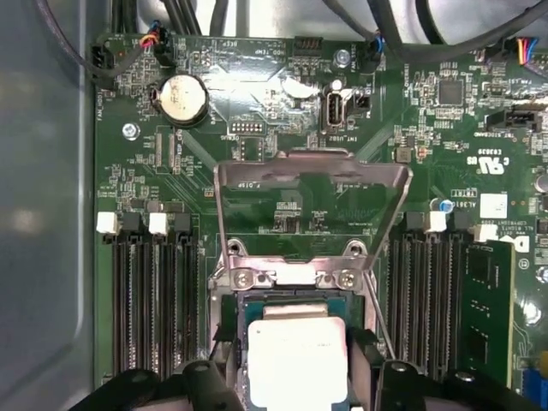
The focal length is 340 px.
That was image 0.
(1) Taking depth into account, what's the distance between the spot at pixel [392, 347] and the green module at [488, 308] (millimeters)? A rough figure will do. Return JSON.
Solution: {"estimate_mm": 45}
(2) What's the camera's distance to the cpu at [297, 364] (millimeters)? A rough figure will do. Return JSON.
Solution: {"estimate_mm": 135}
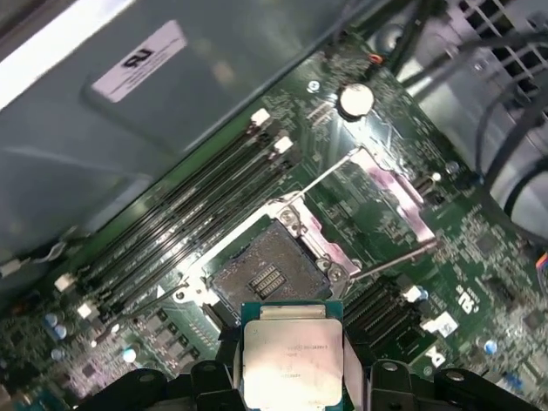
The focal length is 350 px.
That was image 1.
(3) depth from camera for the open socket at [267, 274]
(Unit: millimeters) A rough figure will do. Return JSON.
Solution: {"estimate_mm": 214}
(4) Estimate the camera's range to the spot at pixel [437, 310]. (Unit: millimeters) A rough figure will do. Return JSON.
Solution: {"estimate_mm": 219}
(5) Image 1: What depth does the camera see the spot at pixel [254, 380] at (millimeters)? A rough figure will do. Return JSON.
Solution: {"estimate_mm": 147}
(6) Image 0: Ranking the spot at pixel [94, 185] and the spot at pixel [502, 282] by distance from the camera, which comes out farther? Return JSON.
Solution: {"estimate": "spot at pixel [94, 185]"}
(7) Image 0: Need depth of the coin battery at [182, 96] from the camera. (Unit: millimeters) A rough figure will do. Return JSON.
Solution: {"estimate_mm": 148}
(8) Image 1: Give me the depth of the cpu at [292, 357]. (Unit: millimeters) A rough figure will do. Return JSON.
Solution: {"estimate_mm": 148}
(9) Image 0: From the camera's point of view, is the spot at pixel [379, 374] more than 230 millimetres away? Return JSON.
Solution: {"estimate": false}
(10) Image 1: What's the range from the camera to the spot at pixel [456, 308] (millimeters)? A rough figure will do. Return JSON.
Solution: {"estimate_mm": 220}
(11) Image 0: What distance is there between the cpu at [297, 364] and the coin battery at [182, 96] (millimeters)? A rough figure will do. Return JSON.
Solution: {"estimate_mm": 122}
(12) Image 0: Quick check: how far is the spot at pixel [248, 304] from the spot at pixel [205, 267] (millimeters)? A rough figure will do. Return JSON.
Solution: {"estimate_mm": 26}
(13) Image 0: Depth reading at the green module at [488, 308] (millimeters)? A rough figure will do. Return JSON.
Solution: {"estimate_mm": 138}
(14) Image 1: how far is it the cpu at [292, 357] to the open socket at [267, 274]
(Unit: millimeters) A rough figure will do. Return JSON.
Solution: {"estimate_mm": 71}
